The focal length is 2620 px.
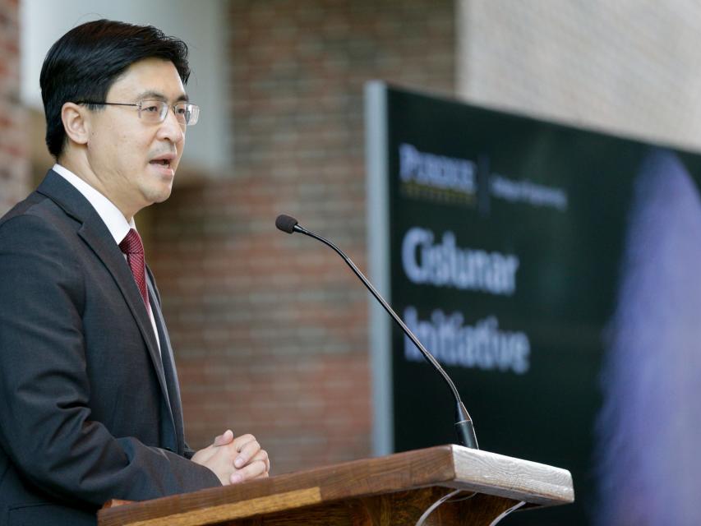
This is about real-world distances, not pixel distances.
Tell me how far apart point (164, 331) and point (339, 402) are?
8.71m

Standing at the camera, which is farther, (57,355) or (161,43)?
(161,43)

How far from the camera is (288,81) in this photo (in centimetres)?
1423

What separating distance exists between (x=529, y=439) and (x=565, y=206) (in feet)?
3.41

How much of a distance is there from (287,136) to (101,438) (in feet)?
32.8

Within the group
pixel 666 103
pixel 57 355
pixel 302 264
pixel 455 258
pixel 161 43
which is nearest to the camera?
pixel 57 355

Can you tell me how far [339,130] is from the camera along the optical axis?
46.0ft

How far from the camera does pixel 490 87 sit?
1444 centimetres

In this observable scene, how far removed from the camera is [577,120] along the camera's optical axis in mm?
16849

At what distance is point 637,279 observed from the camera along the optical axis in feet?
33.6

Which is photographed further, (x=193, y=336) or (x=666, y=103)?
(x=666, y=103)

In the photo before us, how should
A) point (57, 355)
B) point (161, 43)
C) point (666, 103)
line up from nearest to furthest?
point (57, 355)
point (161, 43)
point (666, 103)

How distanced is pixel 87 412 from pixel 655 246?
6440mm

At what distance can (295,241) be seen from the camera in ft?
46.1

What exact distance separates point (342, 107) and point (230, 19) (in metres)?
0.91

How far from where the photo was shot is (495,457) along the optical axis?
3.96 meters

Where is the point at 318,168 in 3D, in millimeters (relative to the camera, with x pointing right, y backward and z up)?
(-172, -14070, 505)

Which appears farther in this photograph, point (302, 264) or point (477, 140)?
point (302, 264)

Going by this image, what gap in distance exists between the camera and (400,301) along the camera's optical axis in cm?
866

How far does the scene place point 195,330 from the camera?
1430 centimetres

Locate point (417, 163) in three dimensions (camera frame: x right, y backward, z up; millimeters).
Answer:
(226, -8915, 336)

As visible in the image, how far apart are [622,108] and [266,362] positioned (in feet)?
16.6

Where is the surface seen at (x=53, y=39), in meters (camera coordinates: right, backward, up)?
(-1.33, -11.73, 1.00)
